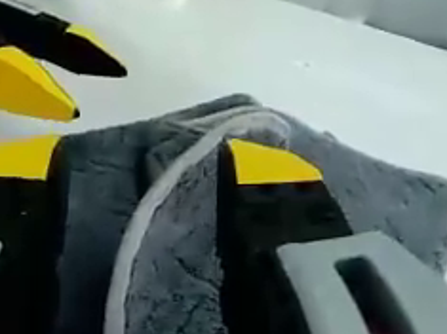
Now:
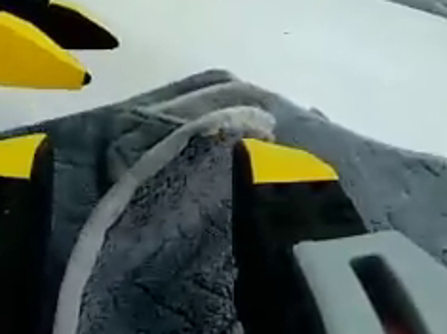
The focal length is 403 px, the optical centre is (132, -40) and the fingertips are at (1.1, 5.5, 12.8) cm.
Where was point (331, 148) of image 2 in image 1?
[340, 166]
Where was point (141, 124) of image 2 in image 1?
[176, 134]
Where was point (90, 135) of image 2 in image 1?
[127, 145]
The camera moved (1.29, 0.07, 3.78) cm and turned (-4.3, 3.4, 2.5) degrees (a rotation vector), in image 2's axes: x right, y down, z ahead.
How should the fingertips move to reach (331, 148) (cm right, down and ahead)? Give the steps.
Same point in image 1: (340, 166)
Lens distortion: too large to triangulate
Depth ≈ 23.6 cm
Right of the camera ≈ 14.1 cm
Down from the camera ≈ 13.4 cm
From the fingertips = (right, down, depth) − fingertips = (14.1, 13.4, 23.6) − (1.1, 5.5, 12.8) = (13.0, 7.9, 10.8) cm
Would the fingertips close on that exact spot? no
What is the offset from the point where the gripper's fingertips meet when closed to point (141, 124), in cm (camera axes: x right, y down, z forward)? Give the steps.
Same point in image 1: (176, 134)
Lens distortion: too large to triangulate
Depth ≈ 22.1 cm
Right of the camera ≈ 0.5 cm
Down from the camera ≈ 9.6 cm
From the fingertips = (right, down, depth) − fingertips = (0.5, 9.6, 22.1) − (1.1, 5.5, 12.8) = (-0.6, 4.1, 9.3) cm
Would the fingertips close on that exact spot? no
